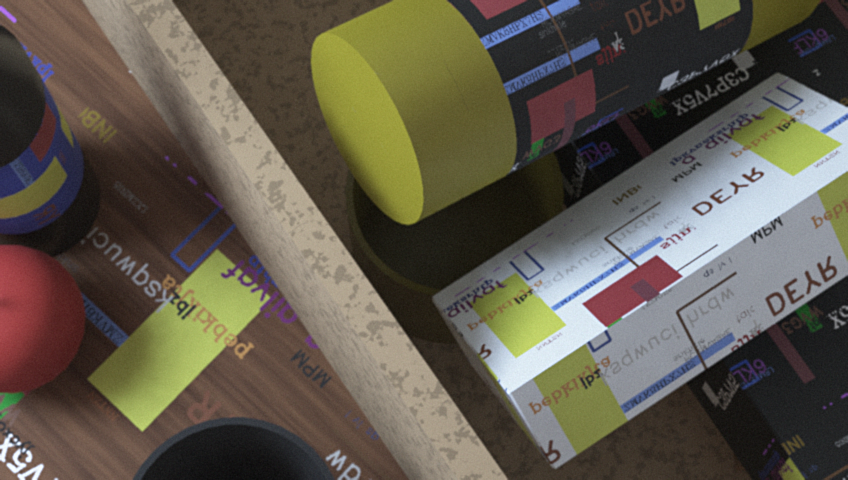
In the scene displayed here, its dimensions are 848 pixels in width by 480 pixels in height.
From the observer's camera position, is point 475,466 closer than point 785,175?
Yes

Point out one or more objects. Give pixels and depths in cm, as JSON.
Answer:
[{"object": "box", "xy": [661, 268], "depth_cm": 57.2}]

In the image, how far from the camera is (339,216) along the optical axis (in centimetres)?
74.5

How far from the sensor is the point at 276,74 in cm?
76.7

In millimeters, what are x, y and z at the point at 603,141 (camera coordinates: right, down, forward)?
(75, -41, 663)

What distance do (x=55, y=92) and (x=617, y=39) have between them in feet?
1.035

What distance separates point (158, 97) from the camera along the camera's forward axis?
2.348 ft

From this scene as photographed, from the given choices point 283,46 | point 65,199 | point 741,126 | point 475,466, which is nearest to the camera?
point 475,466

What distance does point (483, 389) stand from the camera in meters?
0.720

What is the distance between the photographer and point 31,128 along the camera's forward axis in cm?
63.0

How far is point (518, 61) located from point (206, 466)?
229mm

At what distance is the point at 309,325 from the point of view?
70.6 centimetres

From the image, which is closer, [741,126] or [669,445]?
[741,126]

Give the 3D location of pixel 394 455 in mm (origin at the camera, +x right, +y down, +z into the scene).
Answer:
(-13, 96, 706)

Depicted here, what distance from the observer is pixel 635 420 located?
71.6 centimetres

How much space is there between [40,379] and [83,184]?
0.090 m

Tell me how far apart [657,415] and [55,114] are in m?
0.295

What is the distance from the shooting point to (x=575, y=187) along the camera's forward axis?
2.249ft
